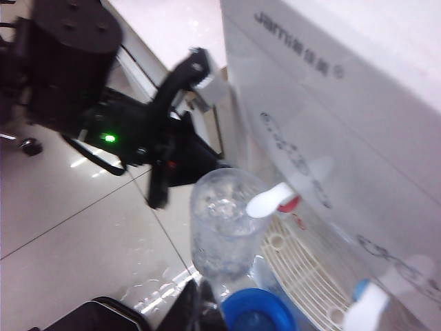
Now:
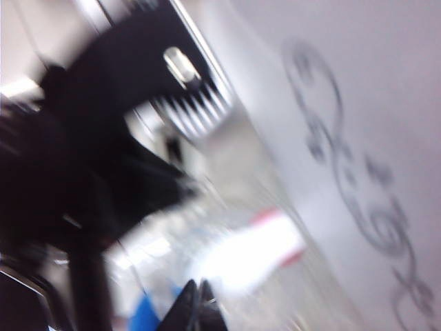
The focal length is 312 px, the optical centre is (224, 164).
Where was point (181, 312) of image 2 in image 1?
on the gripper
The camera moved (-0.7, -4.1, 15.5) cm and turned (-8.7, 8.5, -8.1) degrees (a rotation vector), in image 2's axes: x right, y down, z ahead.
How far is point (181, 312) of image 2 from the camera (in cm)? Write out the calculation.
Match in image 1: it moves with the camera, so can't triangulate
Estimated depth ≈ 8.1 cm
